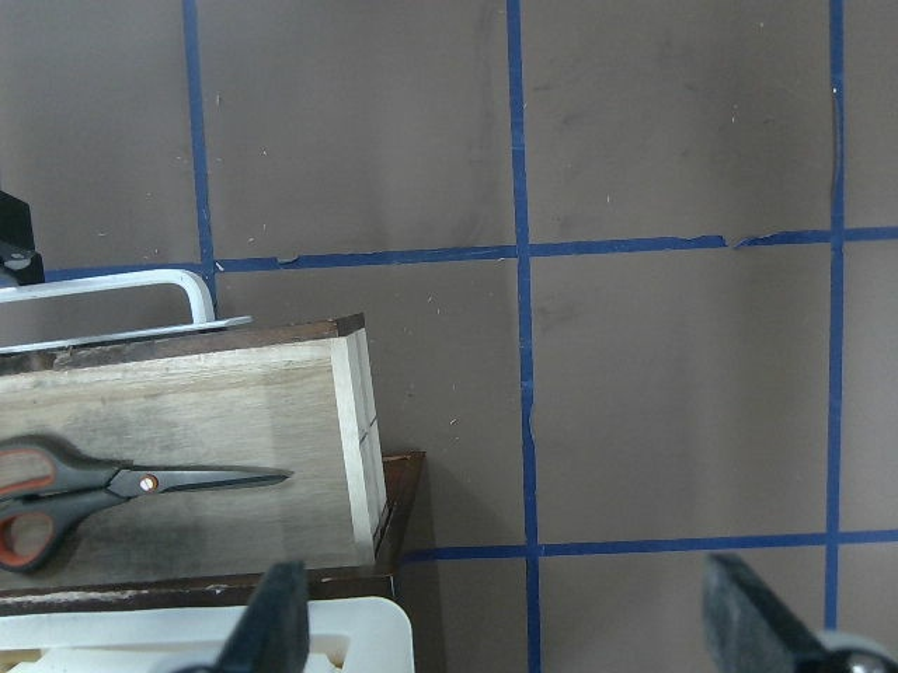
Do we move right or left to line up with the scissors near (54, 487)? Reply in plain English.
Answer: The scissors near (54, 487) is positioned to the gripper's left.
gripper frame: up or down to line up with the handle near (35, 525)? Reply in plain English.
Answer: For pointing at the handle near (35, 525), the required vertical shift in the end effector's frame is down.
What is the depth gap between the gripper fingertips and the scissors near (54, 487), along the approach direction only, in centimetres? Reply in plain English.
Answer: Looking down the gripper's axis, the fingertips are behind the scissors near (54, 487) by 20.4 cm.
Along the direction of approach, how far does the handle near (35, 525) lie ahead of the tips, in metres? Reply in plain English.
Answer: The gripper's remaining advance to be level with the handle near (35, 525) is 0.206 m.
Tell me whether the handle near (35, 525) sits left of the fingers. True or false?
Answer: True
